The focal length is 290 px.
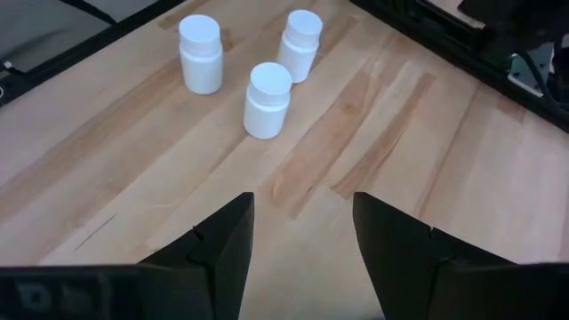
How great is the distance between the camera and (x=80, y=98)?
0.285m

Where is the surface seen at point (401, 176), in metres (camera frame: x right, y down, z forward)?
(0.128, 0.019, 0.309)

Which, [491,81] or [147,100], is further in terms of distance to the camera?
[491,81]

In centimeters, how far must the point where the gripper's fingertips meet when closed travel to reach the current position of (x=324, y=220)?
16.9

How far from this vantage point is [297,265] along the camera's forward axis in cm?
24.8

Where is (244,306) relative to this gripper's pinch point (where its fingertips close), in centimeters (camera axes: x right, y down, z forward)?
(-4.0, 9.8, 11.8)

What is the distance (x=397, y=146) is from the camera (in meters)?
0.326

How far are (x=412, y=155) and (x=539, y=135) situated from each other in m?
0.198

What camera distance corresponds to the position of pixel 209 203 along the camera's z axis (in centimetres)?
26.0

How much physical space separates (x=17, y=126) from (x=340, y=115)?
1.039ft

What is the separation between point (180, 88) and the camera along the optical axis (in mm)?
310

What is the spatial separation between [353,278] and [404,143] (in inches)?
6.48

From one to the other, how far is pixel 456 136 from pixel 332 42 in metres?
0.197

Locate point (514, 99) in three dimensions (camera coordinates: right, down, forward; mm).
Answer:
(322, -83, 396)

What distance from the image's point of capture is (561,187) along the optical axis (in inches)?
13.43

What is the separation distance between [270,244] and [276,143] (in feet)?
0.334

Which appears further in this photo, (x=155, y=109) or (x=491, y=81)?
(x=491, y=81)

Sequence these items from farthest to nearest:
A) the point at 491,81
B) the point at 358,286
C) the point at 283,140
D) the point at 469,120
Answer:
the point at 491,81 > the point at 469,120 > the point at 283,140 > the point at 358,286

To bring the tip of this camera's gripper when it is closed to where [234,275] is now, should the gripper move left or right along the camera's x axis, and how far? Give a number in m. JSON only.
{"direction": "left", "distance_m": 0.024}

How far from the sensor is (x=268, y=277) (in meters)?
0.240

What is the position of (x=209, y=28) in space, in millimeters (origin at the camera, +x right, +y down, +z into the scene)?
(-65, -117, 258)

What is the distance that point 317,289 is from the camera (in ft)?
0.794

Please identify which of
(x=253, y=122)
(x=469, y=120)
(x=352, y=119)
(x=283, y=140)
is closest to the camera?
(x=253, y=122)

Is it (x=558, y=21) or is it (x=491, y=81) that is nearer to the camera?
(x=558, y=21)

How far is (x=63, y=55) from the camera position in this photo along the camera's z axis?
0.300 metres

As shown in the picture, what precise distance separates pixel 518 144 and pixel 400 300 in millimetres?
399

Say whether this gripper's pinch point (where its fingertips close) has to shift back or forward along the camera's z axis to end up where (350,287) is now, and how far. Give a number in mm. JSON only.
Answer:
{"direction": "forward", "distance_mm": 138}
